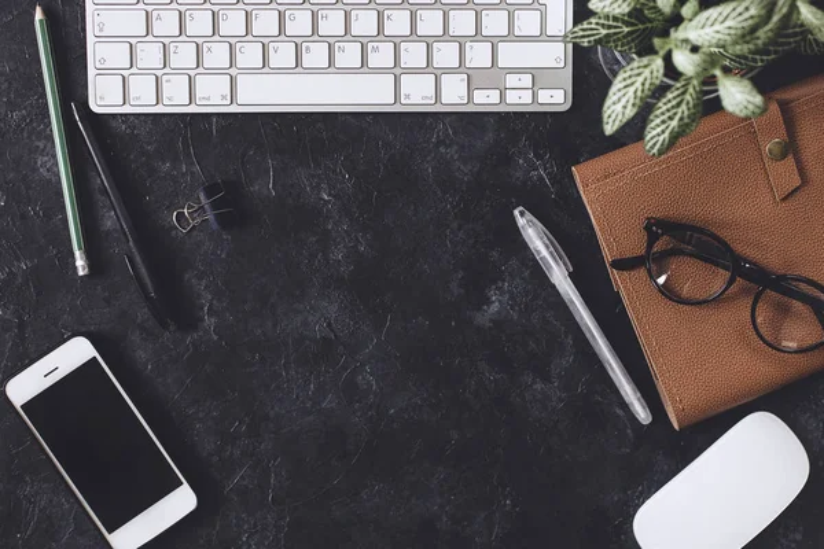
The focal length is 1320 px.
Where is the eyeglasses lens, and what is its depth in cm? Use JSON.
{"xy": [690, 266], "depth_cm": 74.7}
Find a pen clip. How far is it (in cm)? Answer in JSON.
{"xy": [555, 246], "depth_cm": 76.8}
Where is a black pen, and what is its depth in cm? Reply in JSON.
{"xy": [127, 227], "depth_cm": 76.3}
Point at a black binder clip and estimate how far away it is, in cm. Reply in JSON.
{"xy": [208, 210], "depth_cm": 76.6}
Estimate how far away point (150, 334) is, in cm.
77.6
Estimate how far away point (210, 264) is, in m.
0.777
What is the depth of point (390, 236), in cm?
77.5
